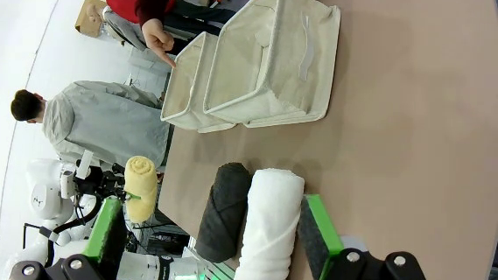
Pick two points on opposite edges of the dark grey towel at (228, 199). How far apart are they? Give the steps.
True span ≈ 21.4 cm
Opposite edges: (212, 261), (238, 162)
Span in the image = √((238 − 212)² + (261 − 162)²) = 102 px
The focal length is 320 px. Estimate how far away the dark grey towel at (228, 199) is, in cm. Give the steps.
Depth = focal length × true span ÷ span in the image = 320 × 21.4 ÷ 102 = 67.1 cm
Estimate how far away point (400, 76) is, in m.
0.379
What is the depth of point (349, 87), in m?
0.470
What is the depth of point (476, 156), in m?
0.255
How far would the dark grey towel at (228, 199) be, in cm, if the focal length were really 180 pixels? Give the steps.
Depth = focal length × true span ÷ span in the image = 180 × 21.4 ÷ 102 = 37.8 cm
